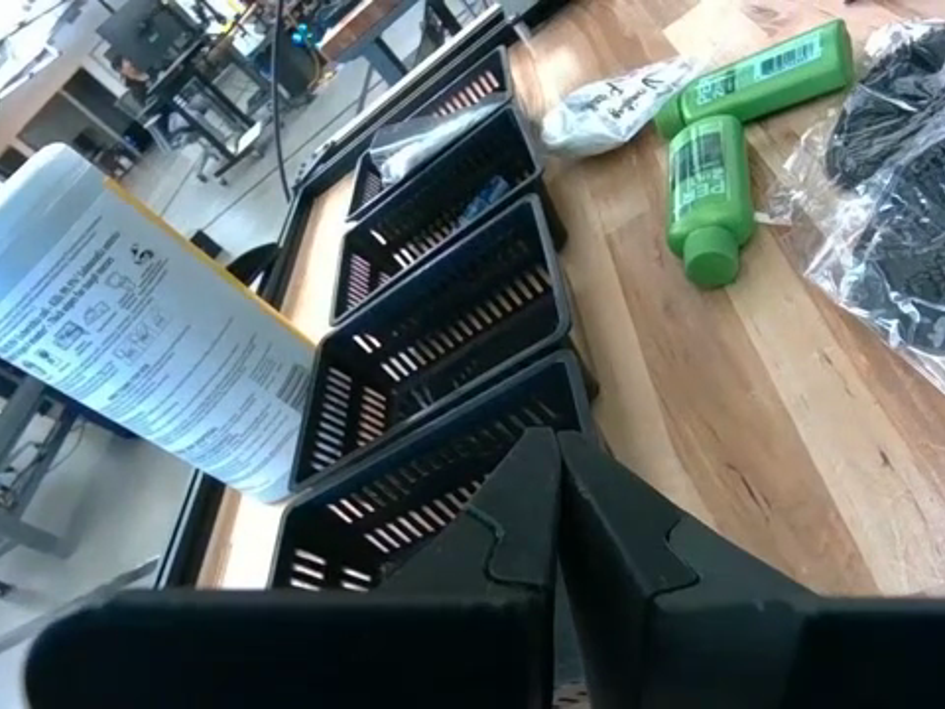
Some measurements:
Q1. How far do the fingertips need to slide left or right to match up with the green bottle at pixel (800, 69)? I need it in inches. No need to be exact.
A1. 5 in right.

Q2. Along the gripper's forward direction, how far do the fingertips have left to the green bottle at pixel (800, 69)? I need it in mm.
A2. Approximately 240 mm.

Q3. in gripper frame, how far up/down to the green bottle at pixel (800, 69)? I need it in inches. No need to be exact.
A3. 3 in up.

